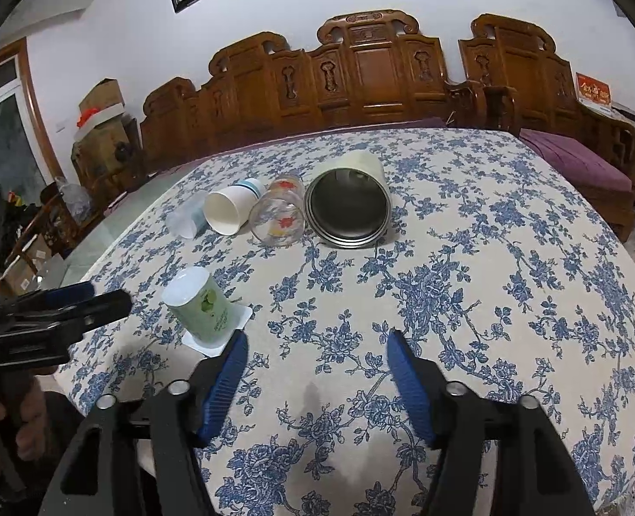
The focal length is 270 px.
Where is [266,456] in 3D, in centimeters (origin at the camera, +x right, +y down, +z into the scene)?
(-3.5, 13.4, 14.1)

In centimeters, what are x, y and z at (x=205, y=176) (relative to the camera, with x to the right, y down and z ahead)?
(-32.2, -23.8, 69.7)

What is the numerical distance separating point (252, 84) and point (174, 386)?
164.6 centimetres

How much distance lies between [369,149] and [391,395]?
20.53 inches

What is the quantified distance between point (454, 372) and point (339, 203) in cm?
20.9

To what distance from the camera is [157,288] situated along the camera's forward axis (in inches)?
12.69

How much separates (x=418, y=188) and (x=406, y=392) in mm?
344

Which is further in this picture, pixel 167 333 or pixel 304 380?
pixel 167 333

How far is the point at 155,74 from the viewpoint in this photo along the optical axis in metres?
1.353

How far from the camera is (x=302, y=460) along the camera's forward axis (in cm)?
13.6

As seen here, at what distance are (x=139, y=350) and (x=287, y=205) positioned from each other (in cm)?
25.6

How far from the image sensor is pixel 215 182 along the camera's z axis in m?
0.621

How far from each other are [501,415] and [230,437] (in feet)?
0.579

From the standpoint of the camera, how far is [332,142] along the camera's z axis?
65.1cm

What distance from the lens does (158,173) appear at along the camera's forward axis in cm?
166.2

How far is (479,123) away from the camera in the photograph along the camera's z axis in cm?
62.6

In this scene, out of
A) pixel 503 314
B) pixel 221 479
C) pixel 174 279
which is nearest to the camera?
pixel 221 479

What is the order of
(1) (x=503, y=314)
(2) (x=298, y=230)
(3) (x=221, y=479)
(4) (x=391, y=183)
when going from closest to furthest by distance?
(3) (x=221, y=479)
(1) (x=503, y=314)
(2) (x=298, y=230)
(4) (x=391, y=183)

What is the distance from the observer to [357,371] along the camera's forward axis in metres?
0.182

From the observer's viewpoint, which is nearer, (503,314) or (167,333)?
(503,314)

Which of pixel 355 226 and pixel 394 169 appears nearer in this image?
pixel 355 226

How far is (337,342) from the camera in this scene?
0.205 meters

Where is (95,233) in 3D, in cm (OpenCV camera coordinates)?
(-76.3, -9.4, 67.8)
